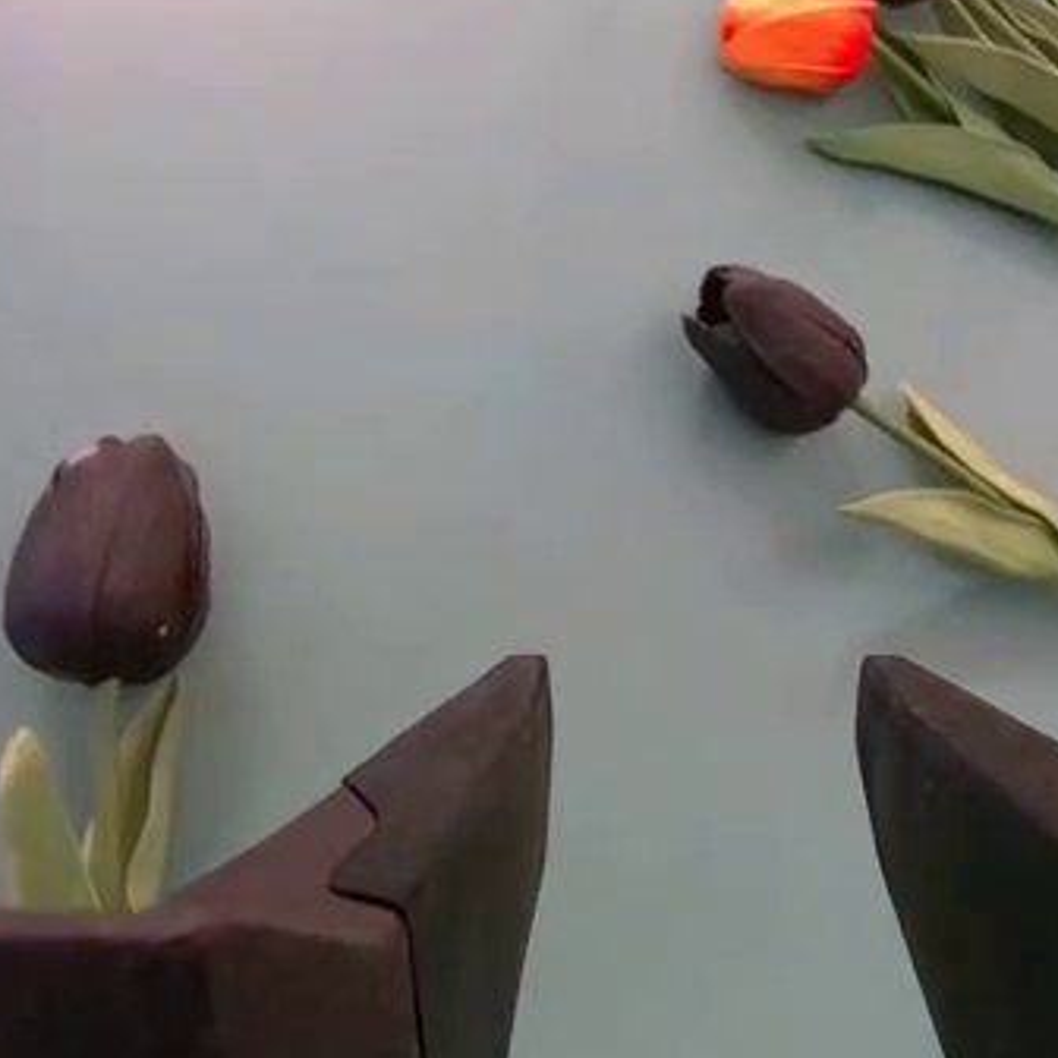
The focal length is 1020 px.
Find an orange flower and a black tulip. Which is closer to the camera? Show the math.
Orange flower: at (801, 7), depth ≈ 27.7 cm
Black tulip: at (108, 571), depth ≈ 18.2 cm
Comparison: 18.2 < 27.7
Closer to the camera: black tulip
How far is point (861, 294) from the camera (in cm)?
28.7
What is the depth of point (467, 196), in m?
0.254
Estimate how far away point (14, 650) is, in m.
0.180
